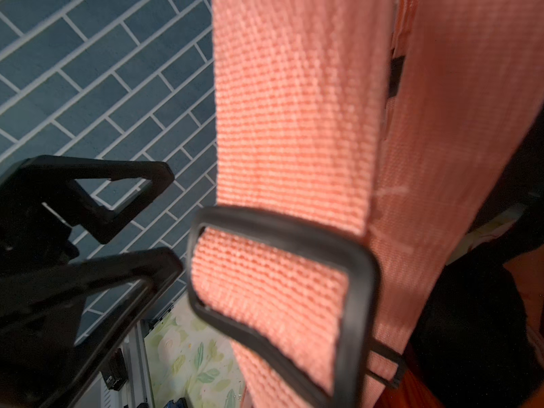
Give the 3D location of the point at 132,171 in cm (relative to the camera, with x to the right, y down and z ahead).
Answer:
(-8.7, -1.9, 15.1)

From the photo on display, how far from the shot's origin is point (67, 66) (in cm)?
39.6

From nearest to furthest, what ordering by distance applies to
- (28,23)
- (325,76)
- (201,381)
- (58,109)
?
(325,76), (28,23), (58,109), (201,381)

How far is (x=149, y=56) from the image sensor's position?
0.442 meters

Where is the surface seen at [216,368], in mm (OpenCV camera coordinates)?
(-17, 48, 71)

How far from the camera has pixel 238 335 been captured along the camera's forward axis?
59 mm

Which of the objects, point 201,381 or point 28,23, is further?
point 201,381

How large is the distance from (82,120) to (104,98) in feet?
0.170

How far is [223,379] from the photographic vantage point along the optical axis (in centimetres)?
7.1

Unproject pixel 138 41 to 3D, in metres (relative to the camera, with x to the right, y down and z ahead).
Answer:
(-0.233, -0.266, 0.427)

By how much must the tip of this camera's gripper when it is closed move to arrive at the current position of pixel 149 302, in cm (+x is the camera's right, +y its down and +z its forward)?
(-5.6, -1.6, 0.3)

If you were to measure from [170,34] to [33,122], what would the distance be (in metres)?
0.264

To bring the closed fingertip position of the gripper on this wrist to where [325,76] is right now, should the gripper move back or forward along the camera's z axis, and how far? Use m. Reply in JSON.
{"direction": "back", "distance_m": 0.048}

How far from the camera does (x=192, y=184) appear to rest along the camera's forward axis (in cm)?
57.4

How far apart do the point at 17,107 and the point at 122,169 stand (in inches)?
15.86

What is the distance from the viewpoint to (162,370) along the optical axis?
20.05 inches

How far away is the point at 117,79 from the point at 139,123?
74 mm

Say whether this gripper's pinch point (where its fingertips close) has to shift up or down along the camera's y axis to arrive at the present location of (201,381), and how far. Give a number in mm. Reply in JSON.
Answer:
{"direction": "down", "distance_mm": 272}

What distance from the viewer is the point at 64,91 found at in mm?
405

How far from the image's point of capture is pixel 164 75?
0.464 meters

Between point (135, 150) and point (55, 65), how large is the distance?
15.6 cm

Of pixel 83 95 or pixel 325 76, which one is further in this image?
pixel 83 95

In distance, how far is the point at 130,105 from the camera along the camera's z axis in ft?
1.495

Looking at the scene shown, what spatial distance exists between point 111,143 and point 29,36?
0.162 m

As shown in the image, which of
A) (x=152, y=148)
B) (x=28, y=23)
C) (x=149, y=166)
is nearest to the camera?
(x=149, y=166)

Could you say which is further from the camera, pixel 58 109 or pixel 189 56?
pixel 189 56

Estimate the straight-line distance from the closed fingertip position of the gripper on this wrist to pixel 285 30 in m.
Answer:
0.098
